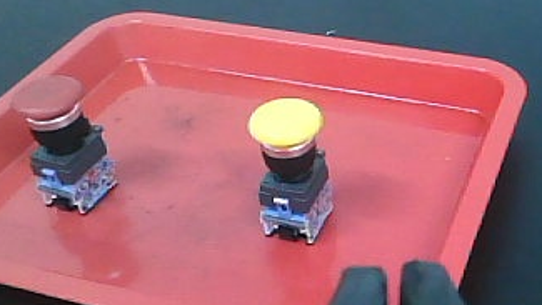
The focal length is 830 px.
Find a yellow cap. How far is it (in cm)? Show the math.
Location: (286, 122)
Edge pixels: (249, 123), (322, 123)
Apparent size = 322 - 249 = 73 px
Real size ≈ 3.9 cm
Distance = focal length · real size / apparent size = 830 · 3.9 / 73 = 44.3 cm
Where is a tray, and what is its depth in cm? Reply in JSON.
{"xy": [175, 254], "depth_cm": 46.1}
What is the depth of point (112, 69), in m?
0.62
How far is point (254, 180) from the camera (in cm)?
50.9
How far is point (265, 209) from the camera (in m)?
0.46
